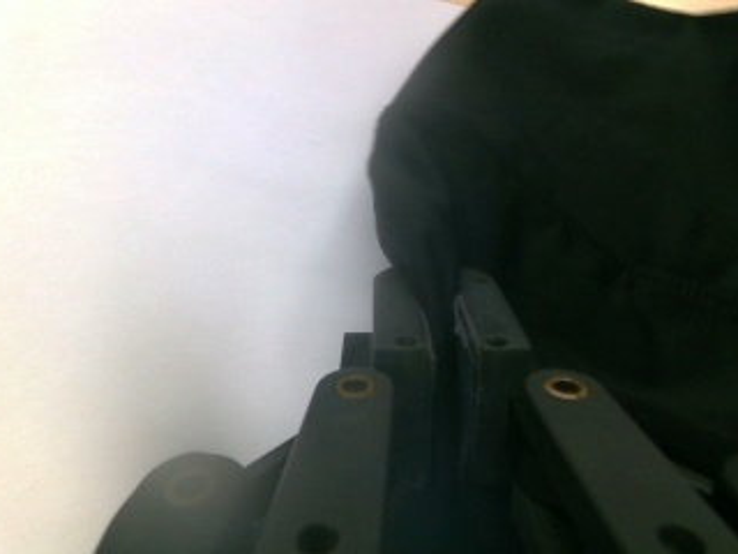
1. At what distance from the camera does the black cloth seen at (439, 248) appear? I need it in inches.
Maybe 4.1 in.
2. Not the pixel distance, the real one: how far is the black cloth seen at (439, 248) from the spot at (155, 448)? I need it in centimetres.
Roughly 7.4 cm.
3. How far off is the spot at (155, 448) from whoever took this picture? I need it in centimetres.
Around 10.9 cm.
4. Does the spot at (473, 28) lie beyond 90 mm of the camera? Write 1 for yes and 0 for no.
1
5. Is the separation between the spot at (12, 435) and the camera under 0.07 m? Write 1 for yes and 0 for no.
0
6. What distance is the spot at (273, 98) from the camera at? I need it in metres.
About 0.165 m from the camera.
